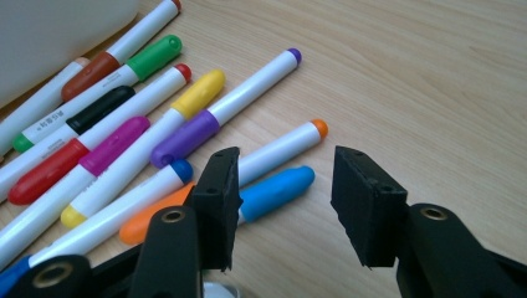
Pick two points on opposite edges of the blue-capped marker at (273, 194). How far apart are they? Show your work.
True size ≈ 1.7 cm
Edges: (266, 179), (280, 207)
Apparent size = √((280 - 266)² + (207 - 179)²) = 31 px
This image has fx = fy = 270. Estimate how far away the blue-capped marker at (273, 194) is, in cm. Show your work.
Depth = focal length · true size / apparent size = 270 · 1.7 / 31 = 14.8 cm
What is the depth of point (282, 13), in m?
0.256
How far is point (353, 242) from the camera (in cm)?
8.4
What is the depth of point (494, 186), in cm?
16.6
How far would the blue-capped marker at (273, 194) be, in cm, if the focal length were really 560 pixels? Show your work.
Depth = focal length · true size / apparent size = 560 · 1.7 / 31 = 30.7 cm
